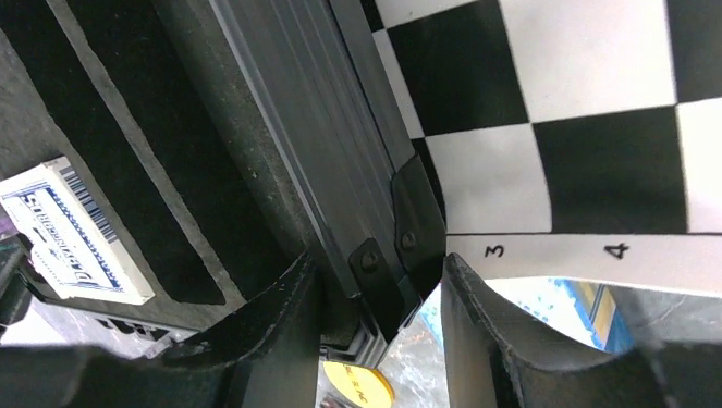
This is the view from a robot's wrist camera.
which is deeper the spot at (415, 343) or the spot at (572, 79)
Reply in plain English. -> Looks like the spot at (415, 343).
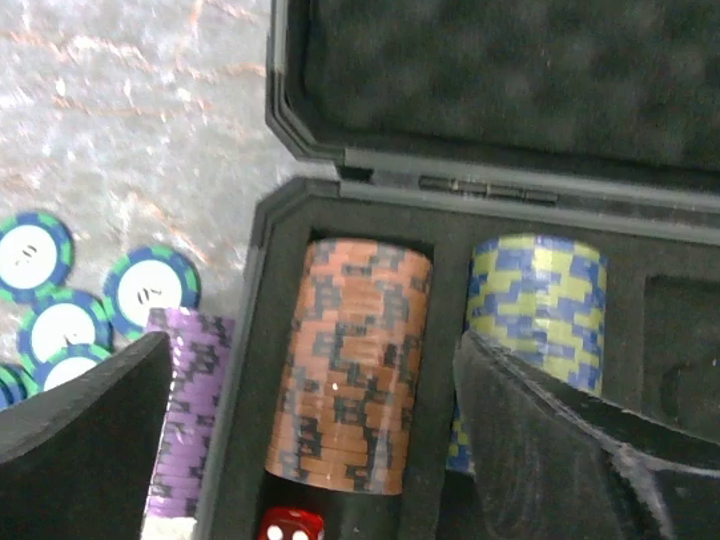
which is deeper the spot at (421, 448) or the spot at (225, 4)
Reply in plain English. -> Looks like the spot at (225, 4).
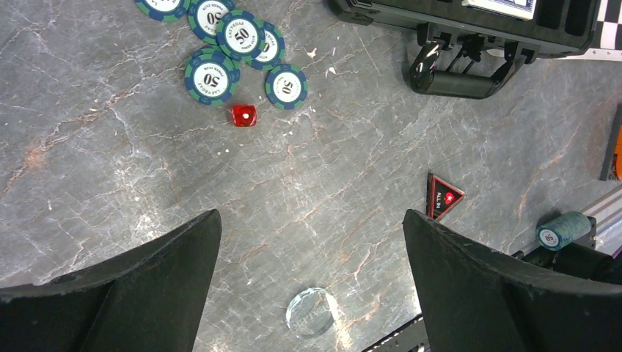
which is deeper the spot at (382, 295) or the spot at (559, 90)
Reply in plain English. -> Looks like the spot at (559, 90).
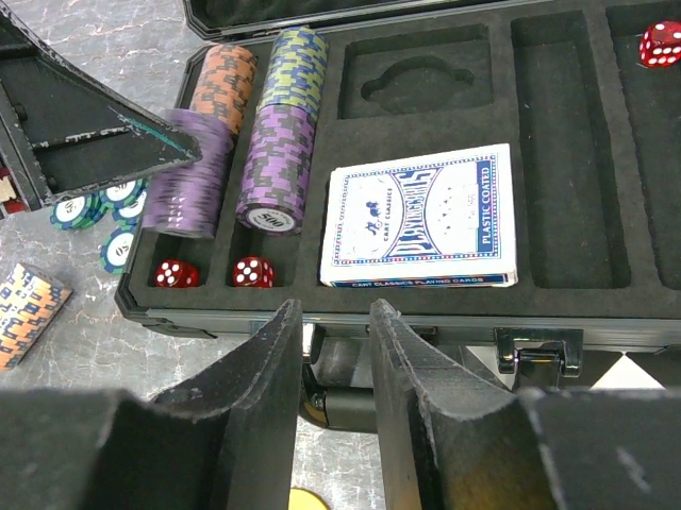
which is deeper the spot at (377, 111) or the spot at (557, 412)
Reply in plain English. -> Looks like the spot at (377, 111).
